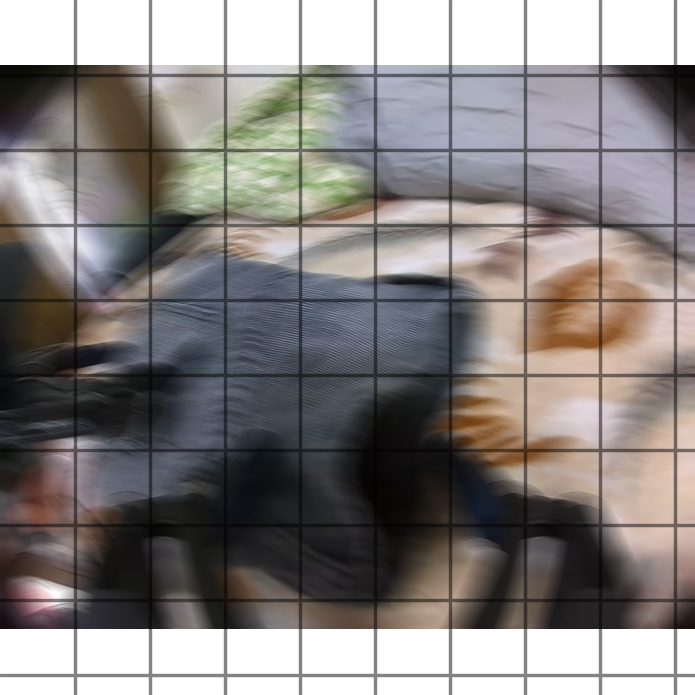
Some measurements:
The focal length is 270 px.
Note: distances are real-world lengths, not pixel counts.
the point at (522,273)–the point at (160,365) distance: 29.2 cm
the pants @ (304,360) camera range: 12.8 cm
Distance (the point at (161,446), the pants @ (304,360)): 10.2 cm
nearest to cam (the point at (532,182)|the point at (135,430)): the point at (135,430)
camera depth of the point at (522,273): 19.4 cm
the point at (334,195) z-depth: 31.2 cm
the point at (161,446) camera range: 12.1 cm
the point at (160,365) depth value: 14.1 cm
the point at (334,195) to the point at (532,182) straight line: 26.4 cm
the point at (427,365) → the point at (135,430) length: 17.6 cm
